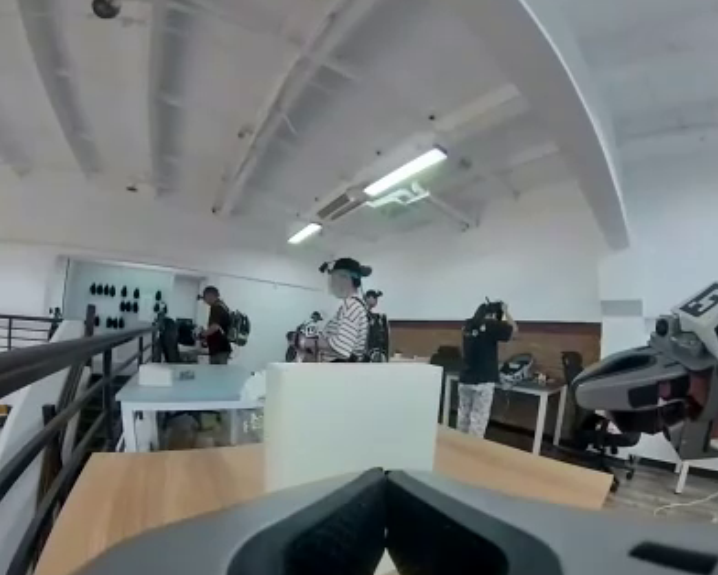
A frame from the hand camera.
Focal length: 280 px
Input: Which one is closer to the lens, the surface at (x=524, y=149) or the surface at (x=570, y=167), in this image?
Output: The surface at (x=570, y=167)
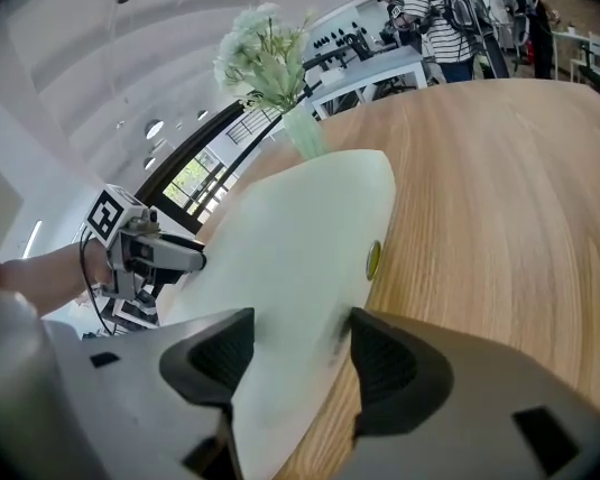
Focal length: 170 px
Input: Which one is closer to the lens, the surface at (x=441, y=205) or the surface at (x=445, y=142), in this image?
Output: The surface at (x=441, y=205)
